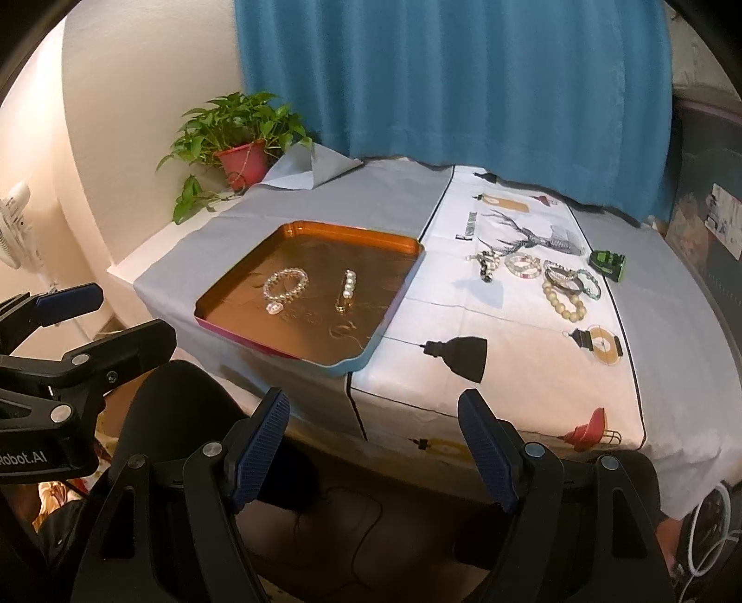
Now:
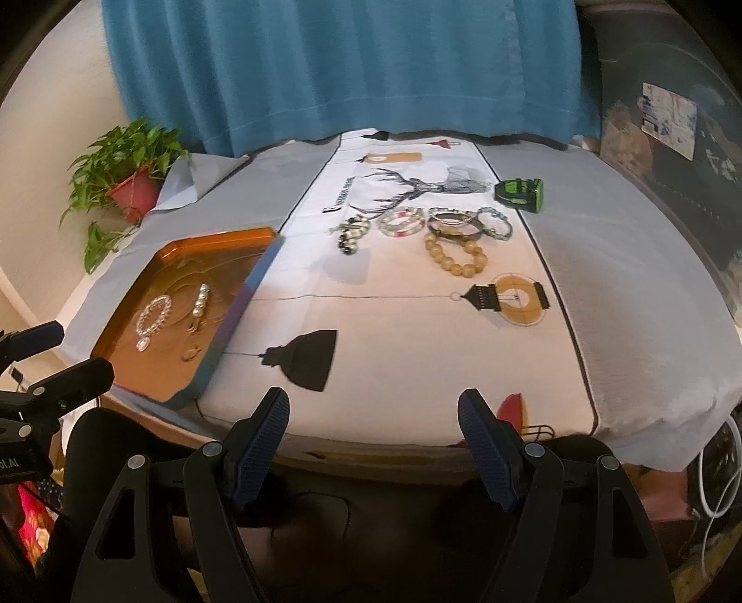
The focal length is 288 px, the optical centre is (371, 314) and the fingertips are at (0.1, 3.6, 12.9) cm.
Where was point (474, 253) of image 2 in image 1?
[577, 305]
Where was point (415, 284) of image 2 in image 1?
[538, 318]
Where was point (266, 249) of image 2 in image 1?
[416, 258]
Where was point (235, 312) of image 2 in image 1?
[396, 305]
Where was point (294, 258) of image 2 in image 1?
[438, 272]
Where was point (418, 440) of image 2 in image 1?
[541, 429]
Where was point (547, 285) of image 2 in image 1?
[622, 339]
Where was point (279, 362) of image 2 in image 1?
[441, 354]
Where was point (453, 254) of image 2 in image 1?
[564, 302]
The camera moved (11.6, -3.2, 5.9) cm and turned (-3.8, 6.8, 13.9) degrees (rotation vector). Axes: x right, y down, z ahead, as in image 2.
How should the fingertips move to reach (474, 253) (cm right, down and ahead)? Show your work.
Match in image 1: (577, 305)
Lens distortion: too large to triangulate
Depth ≈ 27.5 cm
Right of the camera ≈ 10.6 cm
Down from the camera ≈ -6.1 cm
Offset = (right, down, depth) - fingertips = (10.6, -6.1, 27.5) - (0.1, 3.6, 12.9) = (10.5, -9.7, 14.6) cm
Between the fingers? no
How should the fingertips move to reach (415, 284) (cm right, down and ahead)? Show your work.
Match in image 1: (538, 318)
Lens distortion: too large to triangulate
Depth ≈ 26.2 cm
Right of the camera = (x - centre x) · depth / focal length = (415 - 371) · 26.2 / 288 = 4.0 cm
Down from the camera = (y - centre y) · depth / focal length = (284 - 314) · 26.2 / 288 = -2.7 cm
Offset = (right, down, depth) - fingertips = (4.0, -2.7, 26.2) - (0.1, 3.6, 12.9) = (3.9, -6.3, 13.3) cm
Between the fingers? no
